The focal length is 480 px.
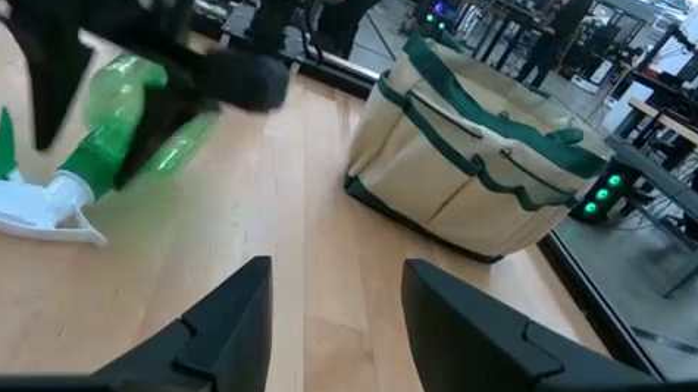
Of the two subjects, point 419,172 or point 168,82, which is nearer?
point 168,82

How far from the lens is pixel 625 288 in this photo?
2829 millimetres

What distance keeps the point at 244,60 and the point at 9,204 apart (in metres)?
0.159

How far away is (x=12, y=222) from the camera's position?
0.247 meters

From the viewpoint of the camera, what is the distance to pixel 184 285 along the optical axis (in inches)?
11.08

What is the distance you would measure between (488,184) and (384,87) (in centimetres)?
12.5

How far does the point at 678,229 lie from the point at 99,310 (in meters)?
3.933

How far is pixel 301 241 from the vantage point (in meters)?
0.375

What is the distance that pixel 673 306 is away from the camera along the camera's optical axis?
2915 mm

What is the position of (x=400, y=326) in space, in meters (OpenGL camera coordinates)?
(0.036, -0.095, -0.347)

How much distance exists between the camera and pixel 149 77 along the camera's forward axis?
0.293 meters

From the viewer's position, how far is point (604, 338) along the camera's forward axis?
0.462m

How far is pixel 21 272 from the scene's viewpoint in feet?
0.769

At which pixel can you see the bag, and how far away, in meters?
(476, 157), 0.396 meters

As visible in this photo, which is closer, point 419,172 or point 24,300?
point 24,300

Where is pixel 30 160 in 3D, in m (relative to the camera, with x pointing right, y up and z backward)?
(-0.222, 0.025, -0.304)

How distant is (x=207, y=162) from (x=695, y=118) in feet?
12.224

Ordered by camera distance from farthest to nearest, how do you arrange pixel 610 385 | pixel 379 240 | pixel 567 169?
pixel 379 240 → pixel 567 169 → pixel 610 385
